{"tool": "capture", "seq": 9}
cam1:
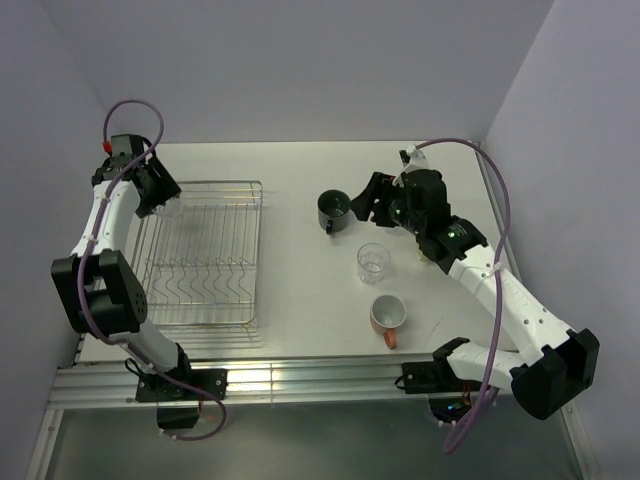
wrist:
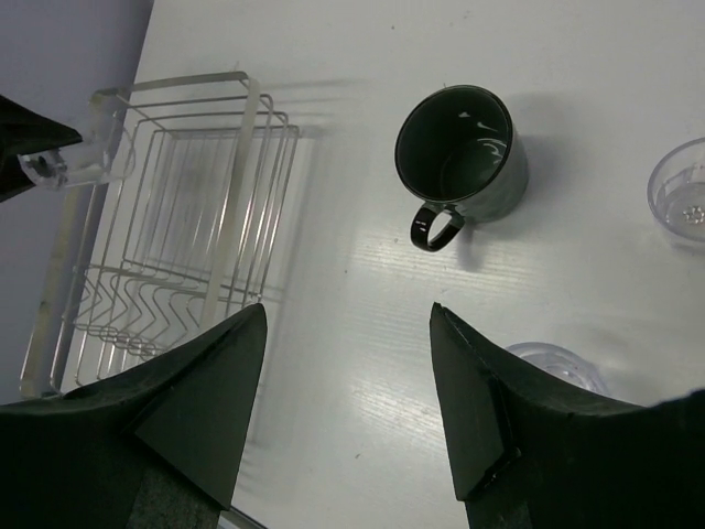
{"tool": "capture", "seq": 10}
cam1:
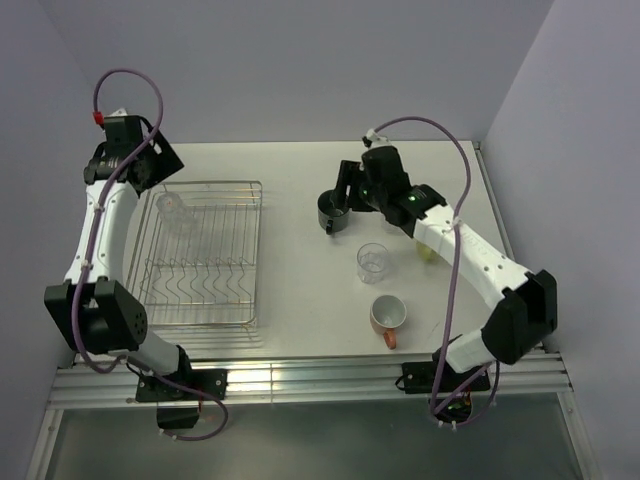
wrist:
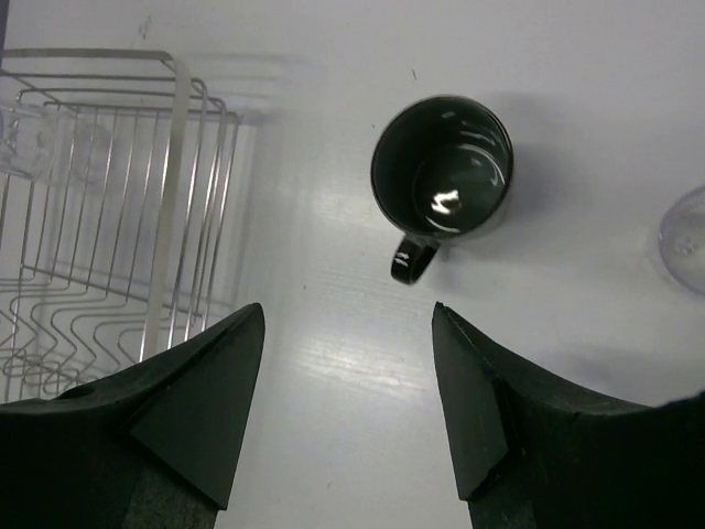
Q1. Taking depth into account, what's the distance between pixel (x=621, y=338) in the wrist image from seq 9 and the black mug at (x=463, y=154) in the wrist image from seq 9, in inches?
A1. They're about 8.0 inches apart.

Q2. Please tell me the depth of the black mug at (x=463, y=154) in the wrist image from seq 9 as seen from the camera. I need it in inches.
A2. The depth is 15.8 inches.

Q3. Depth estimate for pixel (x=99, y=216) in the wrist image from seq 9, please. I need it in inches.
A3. Roughly 28.2 inches from the viewpoint.

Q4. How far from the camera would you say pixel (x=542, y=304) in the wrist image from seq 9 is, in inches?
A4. I'd say 13.8 inches.

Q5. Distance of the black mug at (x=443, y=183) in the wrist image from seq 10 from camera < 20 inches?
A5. Yes.

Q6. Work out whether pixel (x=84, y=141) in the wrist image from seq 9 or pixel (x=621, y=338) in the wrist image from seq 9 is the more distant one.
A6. My answer is pixel (x=84, y=141) in the wrist image from seq 9.

